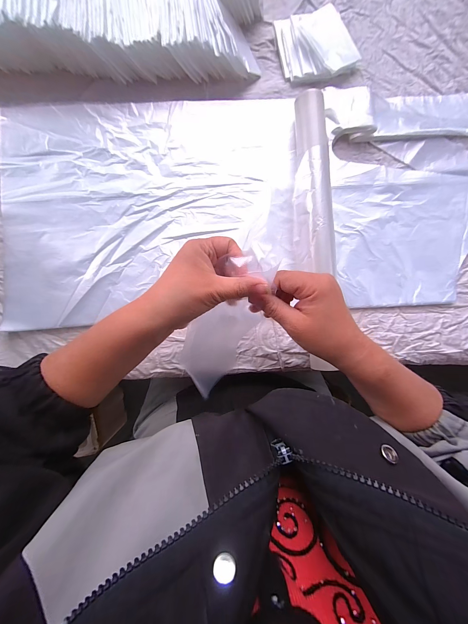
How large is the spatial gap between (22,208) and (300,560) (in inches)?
18.77

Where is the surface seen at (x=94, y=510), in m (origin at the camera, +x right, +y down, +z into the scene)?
(-0.089, 0.127, 0.155)

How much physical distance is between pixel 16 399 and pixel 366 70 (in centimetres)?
59.2

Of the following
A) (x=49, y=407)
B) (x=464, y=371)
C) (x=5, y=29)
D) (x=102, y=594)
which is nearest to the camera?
(x=102, y=594)

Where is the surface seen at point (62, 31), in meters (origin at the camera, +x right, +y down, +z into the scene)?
(-0.209, -0.341, 0.296)

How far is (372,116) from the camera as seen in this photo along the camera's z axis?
34.2 cm

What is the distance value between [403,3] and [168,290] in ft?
1.913

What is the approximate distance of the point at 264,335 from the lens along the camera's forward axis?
340 millimetres

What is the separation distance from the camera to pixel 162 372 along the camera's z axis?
0.342m

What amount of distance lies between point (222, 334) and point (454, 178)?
0.403m

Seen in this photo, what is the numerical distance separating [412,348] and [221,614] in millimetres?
365

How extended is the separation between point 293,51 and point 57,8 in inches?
11.96

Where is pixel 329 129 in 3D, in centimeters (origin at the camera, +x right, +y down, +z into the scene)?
(13.2, -25.1, 33.5)

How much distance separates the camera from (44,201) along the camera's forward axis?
1.095 feet

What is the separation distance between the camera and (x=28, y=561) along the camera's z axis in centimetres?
12.6

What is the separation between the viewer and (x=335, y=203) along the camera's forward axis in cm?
35.0

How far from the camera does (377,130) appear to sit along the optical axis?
34.8 cm

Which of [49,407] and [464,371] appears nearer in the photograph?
[49,407]

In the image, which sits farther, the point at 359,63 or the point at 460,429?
the point at 359,63

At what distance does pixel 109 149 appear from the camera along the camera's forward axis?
33.9cm

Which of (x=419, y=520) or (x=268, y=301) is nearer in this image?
(x=419, y=520)

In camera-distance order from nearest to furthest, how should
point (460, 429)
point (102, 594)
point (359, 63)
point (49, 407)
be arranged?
point (102, 594)
point (49, 407)
point (460, 429)
point (359, 63)

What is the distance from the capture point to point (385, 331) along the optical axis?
34.5 centimetres
